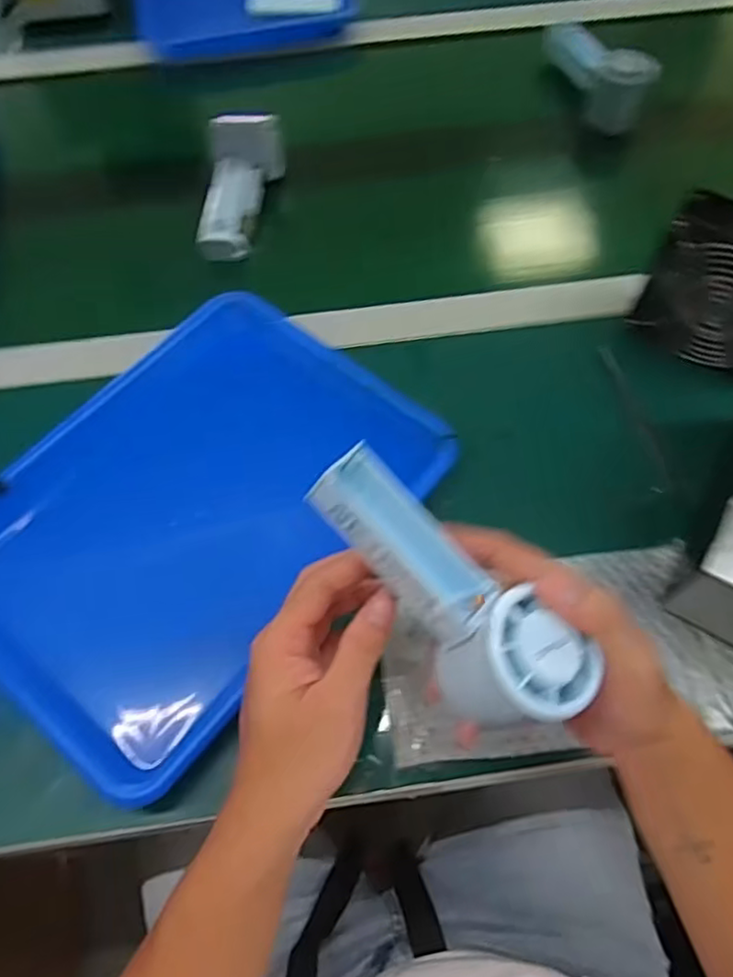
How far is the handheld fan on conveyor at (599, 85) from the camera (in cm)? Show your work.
Endpoints: (544, 31), (658, 80)
Actual span: about 13.2 cm
Apparent span = sqrt((658 - 544)^2 + (80 - 31)^2) = 124 px
Focal length: about 670 px
Distance = focal length * actual span / apparent span = 670 * 13.2 / 124 = 71.3 cm
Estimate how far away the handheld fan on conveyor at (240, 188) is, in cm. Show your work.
Endpoints: (250, 114), (234, 261)
Actual span: about 14.0 cm
Apparent span = sqrt((250 - 234)^2 + (261 - 114)^2) = 148 px
Distance = focal length * actual span / apparent span = 670 * 14.0 / 148 = 63.4 cm
